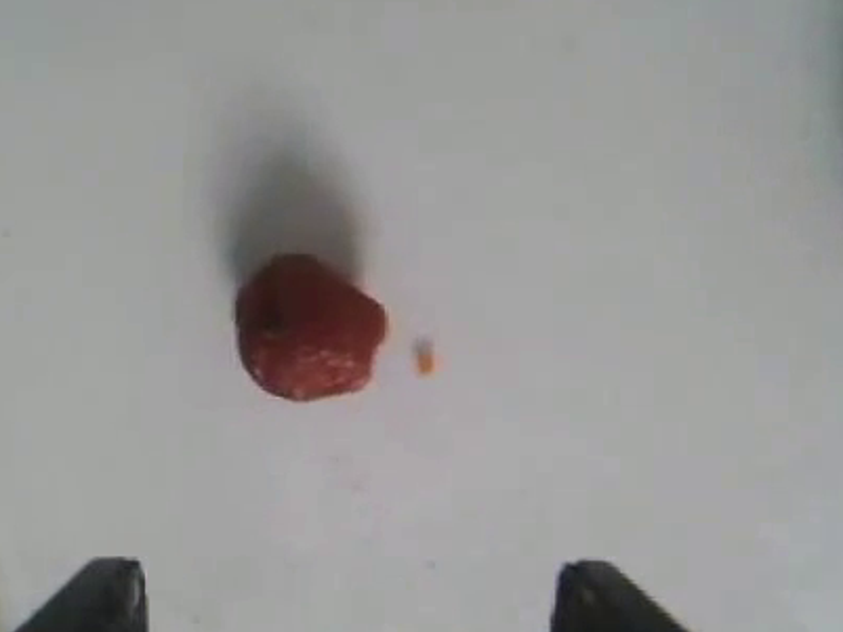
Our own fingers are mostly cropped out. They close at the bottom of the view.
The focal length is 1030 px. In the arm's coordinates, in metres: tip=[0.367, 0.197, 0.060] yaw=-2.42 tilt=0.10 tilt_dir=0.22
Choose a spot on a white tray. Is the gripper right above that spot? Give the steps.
White tray: pixel (577, 114)
Where the gripper would land: (375, 398)
Offset right in the image ~ 0.032 m
Offset up in the image ~ 0.052 m
Image right, in the arm's axes = (cos(yaw), sin(yaw)) = (cos(-2.42), sin(-2.42)) = (-0.751, -0.661)
Image up, in the arm's axes = (-sin(yaw), cos(yaw)) = (0.661, -0.751)
Move = offset right * image right + offset up * image up = 0.032 * (-0.751, -0.661) + 0.052 * (0.661, -0.751) = (0.010, -0.060) m
Goal = tip + move = (0.367, 0.197) + (0.010, -0.060) = (0.377, 0.137) m
Distance to move = sqrt(0.010**2 + (-0.060)**2) = 0.061 m
Lined up (within 0.02 m)? 0.061 >= 0.02, so no
